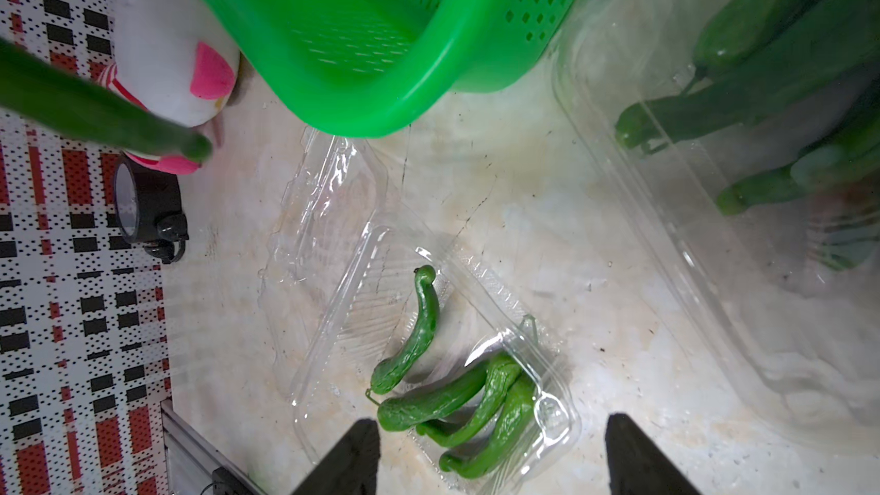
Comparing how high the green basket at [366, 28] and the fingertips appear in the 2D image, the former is higher.
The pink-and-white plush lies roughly 36.7 cm from the fingertips.
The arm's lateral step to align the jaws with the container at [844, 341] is 13.2 cm to the right.
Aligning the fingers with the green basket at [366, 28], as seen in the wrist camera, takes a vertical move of 10.4 cm up.
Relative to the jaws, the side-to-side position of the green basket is 6.6 cm to the left.
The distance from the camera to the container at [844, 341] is 12.8 cm.
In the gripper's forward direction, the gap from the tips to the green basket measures 15.3 cm.
